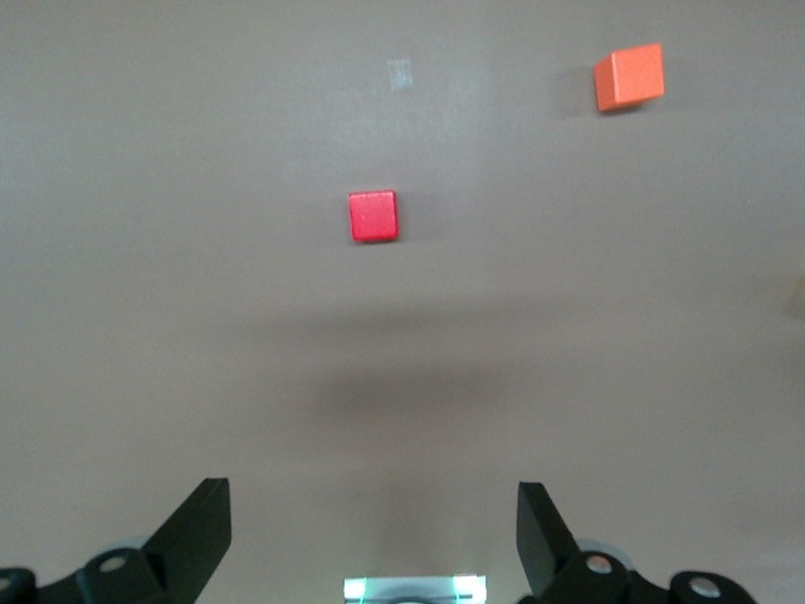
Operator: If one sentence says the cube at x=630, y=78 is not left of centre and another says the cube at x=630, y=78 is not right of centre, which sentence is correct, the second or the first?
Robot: The first
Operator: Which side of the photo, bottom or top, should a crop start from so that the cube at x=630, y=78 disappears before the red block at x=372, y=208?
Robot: Top
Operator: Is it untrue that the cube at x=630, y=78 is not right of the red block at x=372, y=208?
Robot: Yes
